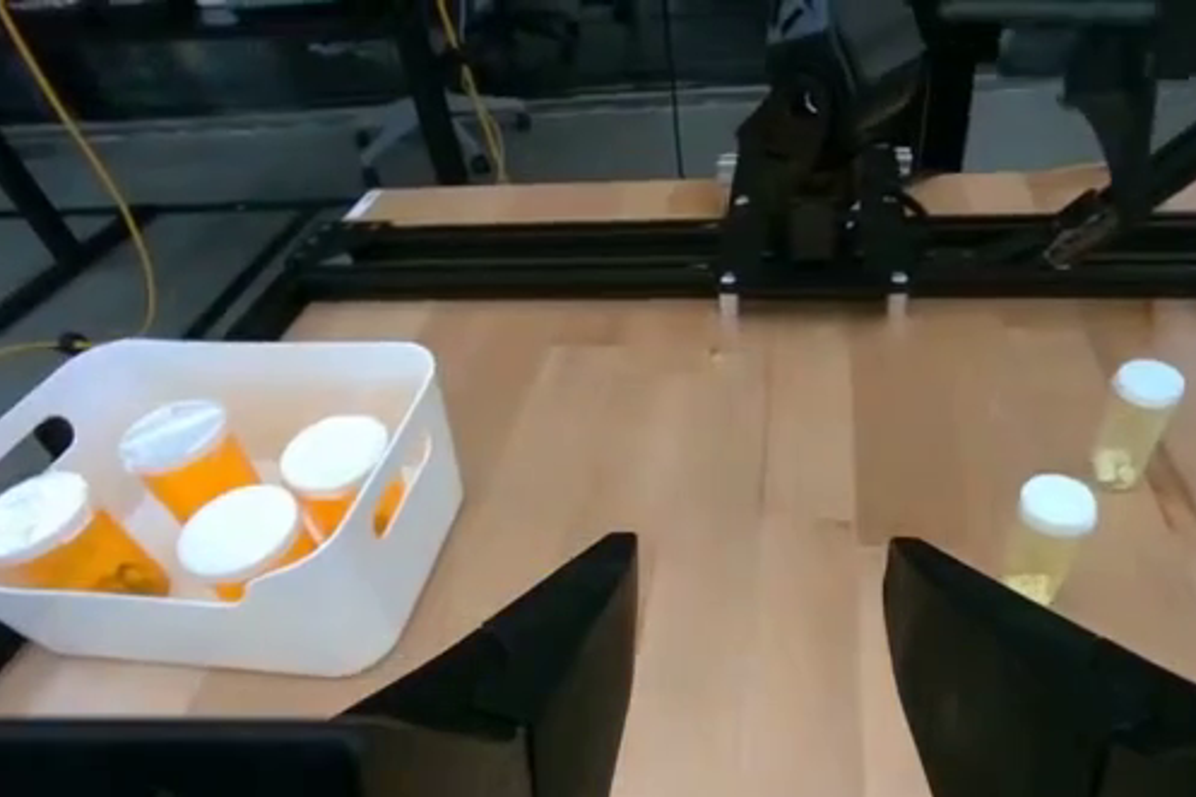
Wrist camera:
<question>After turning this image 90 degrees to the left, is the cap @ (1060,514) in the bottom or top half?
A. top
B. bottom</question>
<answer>A</answer>
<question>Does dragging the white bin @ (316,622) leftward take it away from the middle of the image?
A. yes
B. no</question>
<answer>A</answer>
